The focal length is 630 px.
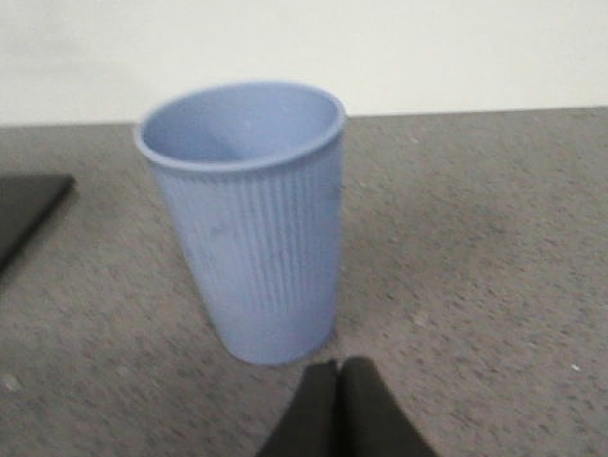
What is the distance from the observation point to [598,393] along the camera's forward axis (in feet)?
0.827

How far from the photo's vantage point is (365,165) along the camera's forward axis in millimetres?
439

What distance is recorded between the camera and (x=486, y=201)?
15.16 inches

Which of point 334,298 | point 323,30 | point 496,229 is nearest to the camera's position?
point 334,298

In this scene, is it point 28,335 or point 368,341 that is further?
point 28,335

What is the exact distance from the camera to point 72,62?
521 millimetres

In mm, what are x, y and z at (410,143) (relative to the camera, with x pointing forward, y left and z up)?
(459, -78, 62)

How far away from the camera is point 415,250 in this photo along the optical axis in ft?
1.146

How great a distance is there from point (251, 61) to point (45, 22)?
160mm

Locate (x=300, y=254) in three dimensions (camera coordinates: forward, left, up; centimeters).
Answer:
(24.7, 0.1, -1.0)

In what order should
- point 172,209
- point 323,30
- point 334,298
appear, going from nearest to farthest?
point 172,209
point 334,298
point 323,30

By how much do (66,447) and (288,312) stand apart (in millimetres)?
103

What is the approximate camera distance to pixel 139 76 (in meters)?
0.520

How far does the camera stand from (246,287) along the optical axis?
0.824 feet

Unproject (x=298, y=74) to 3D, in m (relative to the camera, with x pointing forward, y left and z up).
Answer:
(0.505, 0.004, 0.123)

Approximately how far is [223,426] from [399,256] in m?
0.138

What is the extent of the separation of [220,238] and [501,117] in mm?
318

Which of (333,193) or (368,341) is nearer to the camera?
(333,193)

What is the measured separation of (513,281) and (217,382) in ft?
0.510

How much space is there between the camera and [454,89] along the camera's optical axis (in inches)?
19.31

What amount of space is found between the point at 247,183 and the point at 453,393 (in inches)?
4.88

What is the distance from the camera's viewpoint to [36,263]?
37.8cm

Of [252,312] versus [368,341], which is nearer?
[252,312]
